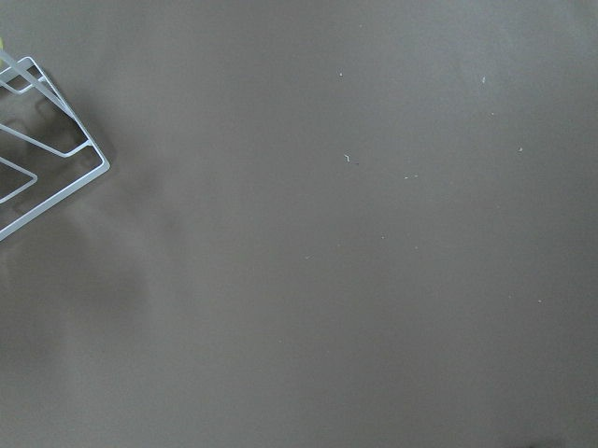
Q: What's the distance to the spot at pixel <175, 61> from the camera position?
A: 17.0 in.
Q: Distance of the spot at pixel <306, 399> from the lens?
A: 15.4 in.
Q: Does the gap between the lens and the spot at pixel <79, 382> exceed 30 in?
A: Nope.
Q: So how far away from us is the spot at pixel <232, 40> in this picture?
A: 17.3 in.
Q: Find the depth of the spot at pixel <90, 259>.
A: 15.7 in.
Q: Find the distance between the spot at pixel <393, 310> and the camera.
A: 16.0 in.
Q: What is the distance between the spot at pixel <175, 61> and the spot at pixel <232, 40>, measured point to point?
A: 2.4 in.
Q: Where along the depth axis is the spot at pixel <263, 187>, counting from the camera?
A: 16.5 in.
